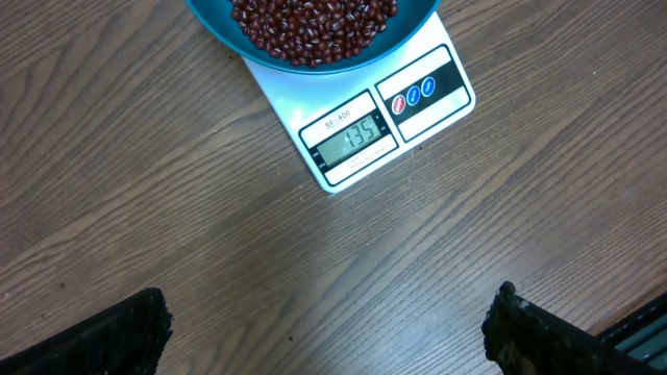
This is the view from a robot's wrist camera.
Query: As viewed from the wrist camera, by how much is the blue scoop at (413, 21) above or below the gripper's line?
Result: Around 7 centimeters up, I think.
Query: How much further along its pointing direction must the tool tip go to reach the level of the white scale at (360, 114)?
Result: About 21 centimeters along the axis.
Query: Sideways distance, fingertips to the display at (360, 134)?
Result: From here, 2 centimeters to the right.
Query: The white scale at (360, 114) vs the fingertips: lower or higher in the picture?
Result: In the picture, the white scale at (360, 114) appears higher than the fingertips.
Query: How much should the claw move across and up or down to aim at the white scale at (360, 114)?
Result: 2 centimeters to the right and 0 centimeters up should do it.
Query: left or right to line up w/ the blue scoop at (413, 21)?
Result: I'd say right.
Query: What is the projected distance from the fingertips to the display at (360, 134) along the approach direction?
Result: About 20 centimeters, forward only.
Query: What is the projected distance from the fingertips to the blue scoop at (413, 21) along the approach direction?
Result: Looks like 16 centimeters.
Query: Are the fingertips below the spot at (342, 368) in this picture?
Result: No.
